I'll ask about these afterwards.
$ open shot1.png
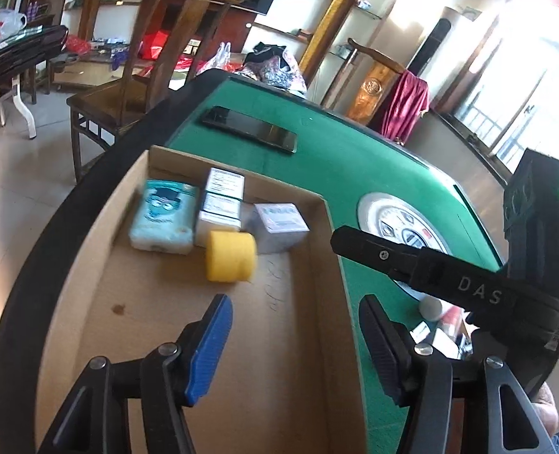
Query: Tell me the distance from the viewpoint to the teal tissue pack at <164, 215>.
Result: 20 cm.
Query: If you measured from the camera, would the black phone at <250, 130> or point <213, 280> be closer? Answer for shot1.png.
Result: Point <213, 280>.
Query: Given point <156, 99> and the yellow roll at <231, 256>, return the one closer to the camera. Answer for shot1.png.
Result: The yellow roll at <231, 256>.
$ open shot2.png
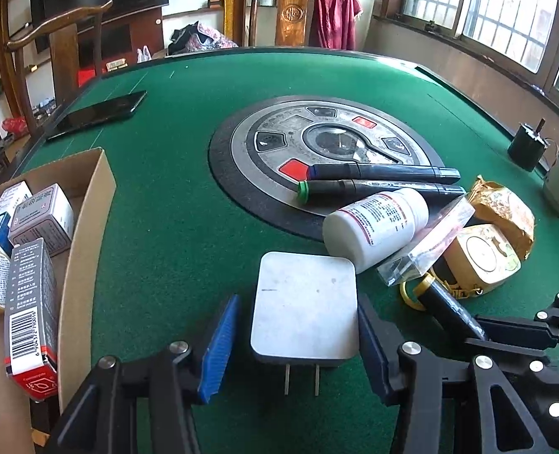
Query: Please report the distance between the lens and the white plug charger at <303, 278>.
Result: 11 cm.
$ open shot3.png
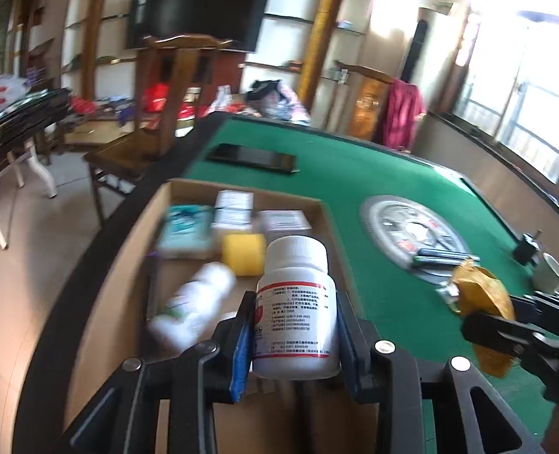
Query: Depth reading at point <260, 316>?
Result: 10 cm.
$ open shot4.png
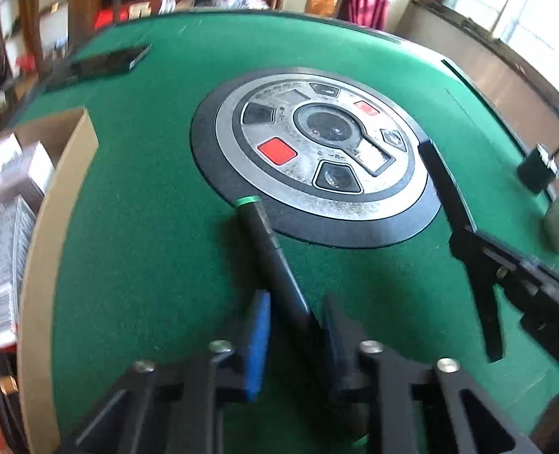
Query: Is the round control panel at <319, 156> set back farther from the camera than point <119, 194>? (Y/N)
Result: Y.
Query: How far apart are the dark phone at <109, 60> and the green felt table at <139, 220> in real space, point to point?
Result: 27 cm.
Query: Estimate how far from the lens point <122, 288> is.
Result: 12 cm.
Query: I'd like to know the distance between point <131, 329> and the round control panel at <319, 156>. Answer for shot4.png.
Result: 16 cm.
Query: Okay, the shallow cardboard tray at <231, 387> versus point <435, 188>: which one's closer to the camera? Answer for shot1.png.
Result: The shallow cardboard tray at <231, 387>.
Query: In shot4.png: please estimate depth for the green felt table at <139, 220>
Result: 14 cm.
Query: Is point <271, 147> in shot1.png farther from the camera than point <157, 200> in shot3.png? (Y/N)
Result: Y.
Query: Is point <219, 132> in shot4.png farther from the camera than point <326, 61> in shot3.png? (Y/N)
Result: N.
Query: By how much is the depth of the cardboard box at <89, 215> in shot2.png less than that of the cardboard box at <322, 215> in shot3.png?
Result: 18 cm.
